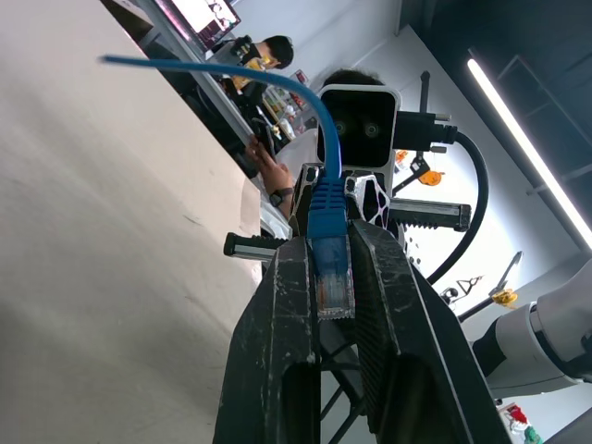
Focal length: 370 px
more remote of the point at (x=515, y=366) and the point at (x=288, y=249) - the point at (x=515, y=366)
the point at (x=25, y=321) depth from viewpoint - 16.9 centimeters
more distant: the point at (x=74, y=237) or the point at (x=429, y=308) - the point at (x=74, y=237)
